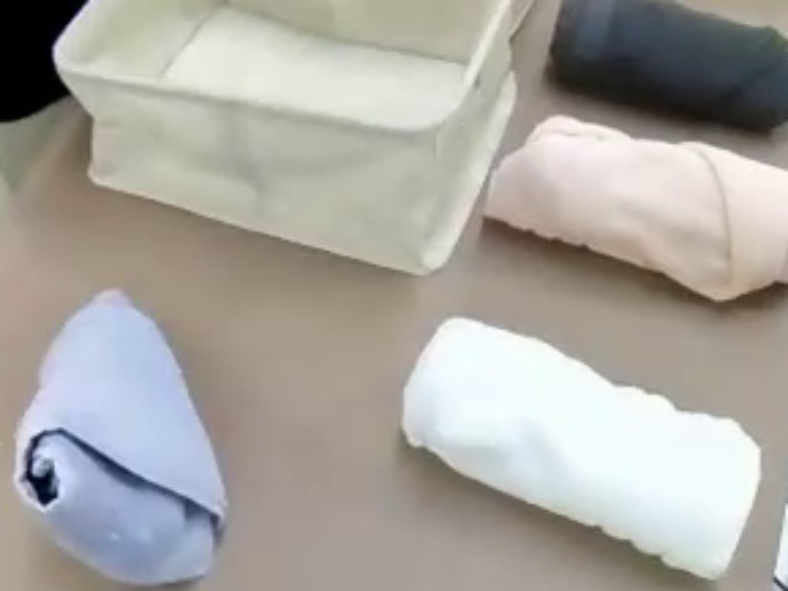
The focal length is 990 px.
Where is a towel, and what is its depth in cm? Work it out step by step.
Pixel: (513, 415)
Opposite edges: (414, 372), (748, 513)
Size in the image = sqrt((748 - 414)^2 + (513 - 372)^2) = 363 px
Physical size ≈ 20.6 cm
Depth = focal length * physical size / size in the image = 990 * 20.6 / 363 = 56.2 cm
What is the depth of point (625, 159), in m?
0.64
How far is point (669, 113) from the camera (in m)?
0.78
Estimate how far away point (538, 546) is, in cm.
59.9
